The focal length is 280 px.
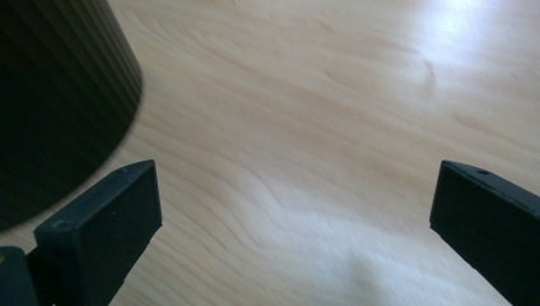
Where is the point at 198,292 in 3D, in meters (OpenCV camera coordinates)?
(-0.036, 0.071, 0.140)

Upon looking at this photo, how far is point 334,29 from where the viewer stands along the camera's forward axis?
0.771 ft

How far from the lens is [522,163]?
0.529 feet

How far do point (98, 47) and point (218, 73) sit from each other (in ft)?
0.271

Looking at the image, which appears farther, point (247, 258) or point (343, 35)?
point (343, 35)

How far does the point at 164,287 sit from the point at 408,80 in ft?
0.673

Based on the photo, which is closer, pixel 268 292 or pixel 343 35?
pixel 268 292

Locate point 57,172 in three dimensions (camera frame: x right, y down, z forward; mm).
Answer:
(-121, 11, 156)

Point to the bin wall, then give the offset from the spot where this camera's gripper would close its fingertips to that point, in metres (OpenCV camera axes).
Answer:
[57, 96], offset (-0.117, -0.035, 0.027)

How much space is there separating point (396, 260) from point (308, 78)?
135 millimetres

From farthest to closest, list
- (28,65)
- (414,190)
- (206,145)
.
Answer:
(206,145)
(414,190)
(28,65)

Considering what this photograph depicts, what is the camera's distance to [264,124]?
189 mm

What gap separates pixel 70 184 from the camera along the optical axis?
0.547 ft

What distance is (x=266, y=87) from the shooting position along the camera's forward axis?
0.207 metres

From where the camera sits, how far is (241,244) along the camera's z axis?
151mm

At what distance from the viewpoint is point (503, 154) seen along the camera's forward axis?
0.540 ft

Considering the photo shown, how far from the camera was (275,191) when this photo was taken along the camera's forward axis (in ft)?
0.538

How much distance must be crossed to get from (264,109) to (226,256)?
10.1 cm
